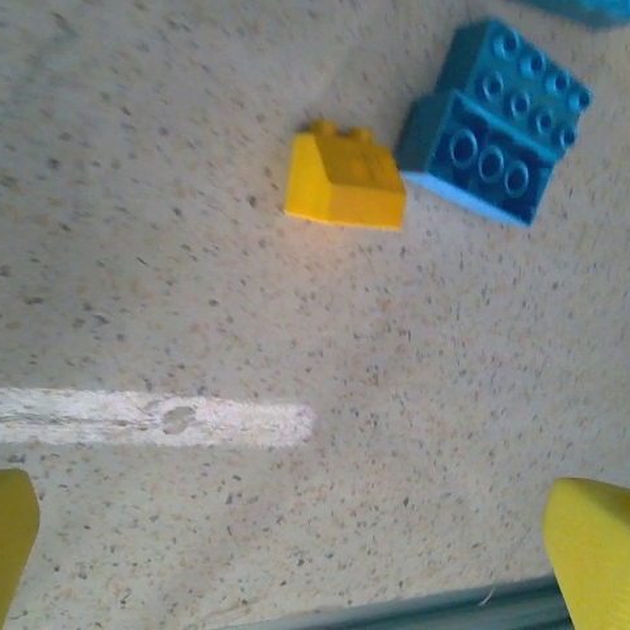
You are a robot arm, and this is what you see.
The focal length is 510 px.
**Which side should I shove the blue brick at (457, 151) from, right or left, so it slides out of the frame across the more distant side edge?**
right

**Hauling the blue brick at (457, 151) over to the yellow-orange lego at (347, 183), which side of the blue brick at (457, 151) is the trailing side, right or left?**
right

